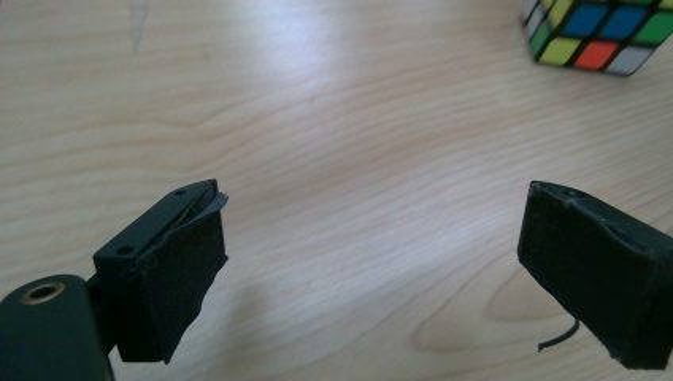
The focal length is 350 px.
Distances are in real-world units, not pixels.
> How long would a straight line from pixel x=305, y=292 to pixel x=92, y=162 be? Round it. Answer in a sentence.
Measured point to point, pixel x=305, y=292 and pixel x=92, y=162 are 4 inches apart.
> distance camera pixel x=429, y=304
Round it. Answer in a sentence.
The range from the camera to pixel x=429, y=304 is 5 inches.
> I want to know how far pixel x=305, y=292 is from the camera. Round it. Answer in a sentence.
Seen from the camera, pixel x=305, y=292 lies at a depth of 5 inches.
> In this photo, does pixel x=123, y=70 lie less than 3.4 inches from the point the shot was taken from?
no
